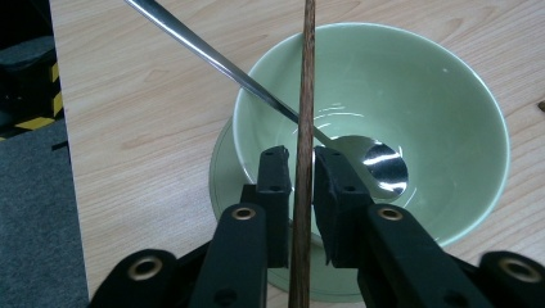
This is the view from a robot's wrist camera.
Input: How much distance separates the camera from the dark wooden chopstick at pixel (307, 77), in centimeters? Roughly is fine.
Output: around 12 cm
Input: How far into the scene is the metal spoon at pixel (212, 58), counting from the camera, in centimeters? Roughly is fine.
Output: around 13 cm
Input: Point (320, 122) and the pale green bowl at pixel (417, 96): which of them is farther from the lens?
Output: point (320, 122)
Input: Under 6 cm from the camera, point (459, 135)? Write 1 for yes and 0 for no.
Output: 0
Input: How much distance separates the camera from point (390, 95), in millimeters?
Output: around 171 mm
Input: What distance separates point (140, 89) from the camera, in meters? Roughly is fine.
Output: around 0.23 m
